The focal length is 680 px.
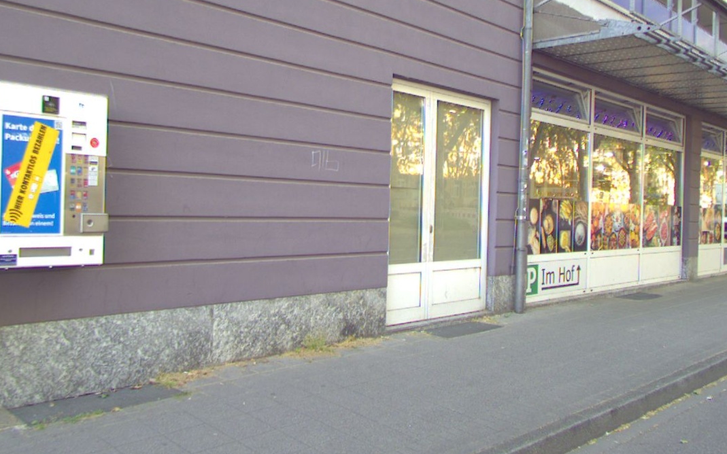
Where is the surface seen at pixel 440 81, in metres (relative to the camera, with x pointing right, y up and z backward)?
(0.81, 1.49, -7.21)

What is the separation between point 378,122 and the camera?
6.38m

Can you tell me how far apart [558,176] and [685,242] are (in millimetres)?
12673

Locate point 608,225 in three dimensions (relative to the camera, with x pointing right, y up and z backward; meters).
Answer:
(3.70, 0.02, -10.59)

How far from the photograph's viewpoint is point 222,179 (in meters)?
5.11

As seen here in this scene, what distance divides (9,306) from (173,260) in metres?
1.18

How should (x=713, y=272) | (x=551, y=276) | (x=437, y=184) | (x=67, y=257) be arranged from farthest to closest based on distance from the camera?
(x=713, y=272) → (x=551, y=276) → (x=437, y=184) → (x=67, y=257)

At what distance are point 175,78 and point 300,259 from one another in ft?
5.95

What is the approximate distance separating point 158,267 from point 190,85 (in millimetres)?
1296

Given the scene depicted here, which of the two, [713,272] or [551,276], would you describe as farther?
[713,272]

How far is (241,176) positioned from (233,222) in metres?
0.36

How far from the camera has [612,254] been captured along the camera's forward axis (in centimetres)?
1069

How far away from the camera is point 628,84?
10.6 meters

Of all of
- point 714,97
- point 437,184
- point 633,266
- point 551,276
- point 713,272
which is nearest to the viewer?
point 437,184

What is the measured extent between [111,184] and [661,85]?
31.7 ft

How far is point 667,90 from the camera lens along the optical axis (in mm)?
11782

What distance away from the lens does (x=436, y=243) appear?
7420mm

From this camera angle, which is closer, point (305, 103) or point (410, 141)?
point (305, 103)

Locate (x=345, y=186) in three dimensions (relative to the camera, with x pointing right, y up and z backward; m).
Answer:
(-0.17, 0.36, -6.13)

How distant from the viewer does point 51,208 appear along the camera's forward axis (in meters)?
3.86

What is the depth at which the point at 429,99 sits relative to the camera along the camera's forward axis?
715 cm

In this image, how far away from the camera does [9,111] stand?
3.69 metres

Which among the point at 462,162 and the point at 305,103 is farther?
the point at 462,162
